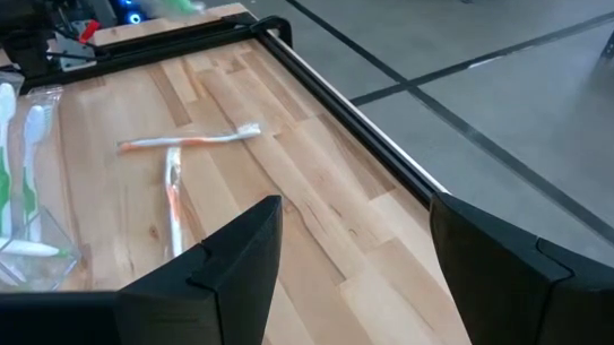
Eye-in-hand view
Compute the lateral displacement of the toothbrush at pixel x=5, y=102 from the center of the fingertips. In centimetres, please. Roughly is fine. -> left by 29
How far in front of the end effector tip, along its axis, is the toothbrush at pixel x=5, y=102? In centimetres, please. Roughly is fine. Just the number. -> 21
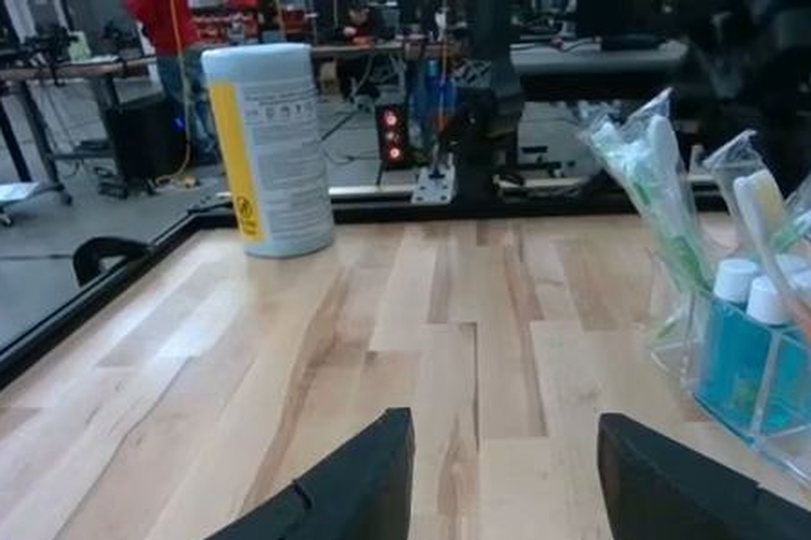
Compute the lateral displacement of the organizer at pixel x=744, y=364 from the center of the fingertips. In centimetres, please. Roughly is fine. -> right by 17
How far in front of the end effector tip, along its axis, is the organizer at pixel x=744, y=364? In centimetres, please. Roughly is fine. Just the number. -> 24
